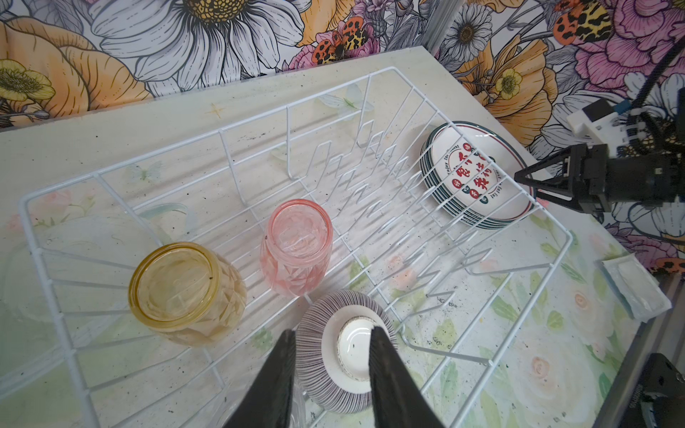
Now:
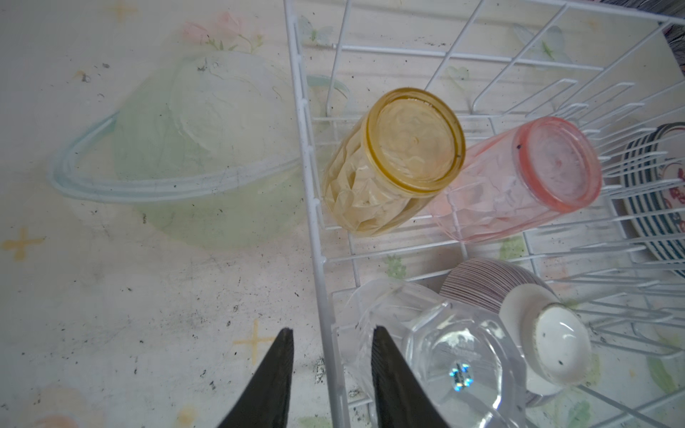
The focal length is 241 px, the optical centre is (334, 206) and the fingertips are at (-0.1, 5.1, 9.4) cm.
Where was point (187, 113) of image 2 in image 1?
[25, 298]
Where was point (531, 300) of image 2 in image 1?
[336, 323]
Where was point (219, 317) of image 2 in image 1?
out of view
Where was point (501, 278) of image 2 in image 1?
[320, 314]
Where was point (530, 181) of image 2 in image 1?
[284, 255]
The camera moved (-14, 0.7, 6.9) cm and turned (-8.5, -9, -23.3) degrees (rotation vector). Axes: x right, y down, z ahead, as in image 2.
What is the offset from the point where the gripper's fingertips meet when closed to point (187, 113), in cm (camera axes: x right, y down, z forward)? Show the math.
In image 1: (25, 298)
Lens distortion: small
With the camera's turn undone = (25, 298) rotated by (8.5, 9, 23.3) degrees = (108, 149)
Shift in x = 108 - 187 = -79 px
Pixels from centre = 108 - 334 = -226 px
Depth = (focal length * move right - pixels from centre * move ahead) / shift = (241 * (-14) - (-226) * 6.9) / (-79) = (-3374 - (-1559.4)) / (-79) = -1814.6 / (-79) = 23.0 cm
Right of the camera ~ -14.0 cm
Down from the camera ~ -8.2 cm
From the fingertips = (right, down, depth) - fingertips = (-14.0, -8.2, 23.0) - (-0.1, 5.1, 9.4) = (-13.9, -13.3, 13.6) cm
Is that point where the fingertips would close? no
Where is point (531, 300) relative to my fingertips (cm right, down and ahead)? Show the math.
In image 1: (336, 323)
Lens distortion: small
With the camera's turn undone = (336, 323) rotated by (8.5, 9, 23.3) degrees = (335, 282)
Shift in x = 335 - 531 = -196 px
Pixels from centre = 335 - 334 = 1 px
Depth = (focal length * move right - pixels from centre * move ahead) / shift = (241 * (-14) - 1 * 6.9) / (-196) = (-3374 - 6.9) / (-196) = -3380.9 / (-196) = 17.2 cm
Right of the camera ~ 14.1 cm
Down from the camera ~ 6.3 cm
From the fingertips = (right, down, depth) - fingertips = (14.1, 6.3, 17.2) - (-0.1, 5.1, 9.4) = (14.2, 1.2, 7.8) cm
Is that point where the fingertips would close? no
